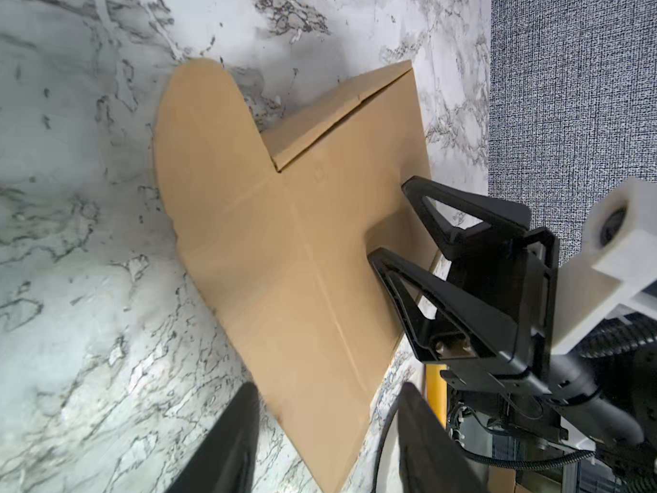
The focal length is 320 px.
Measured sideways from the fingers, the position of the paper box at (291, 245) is 0.013 m left.
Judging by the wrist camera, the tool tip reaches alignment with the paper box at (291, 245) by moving up.
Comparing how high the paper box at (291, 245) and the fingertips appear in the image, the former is higher.
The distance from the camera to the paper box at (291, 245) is 0.135 m.
